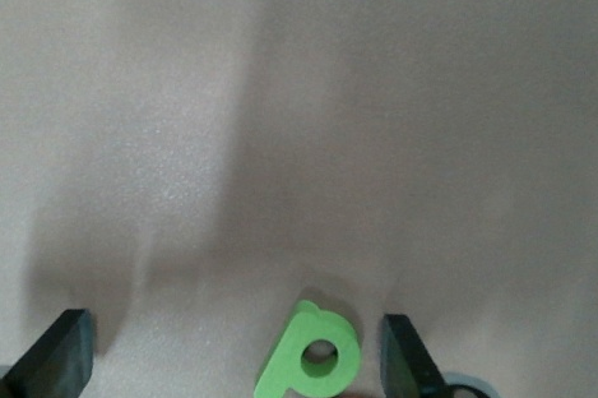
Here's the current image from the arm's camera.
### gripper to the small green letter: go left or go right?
right

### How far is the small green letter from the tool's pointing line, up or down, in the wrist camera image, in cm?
0.2 down

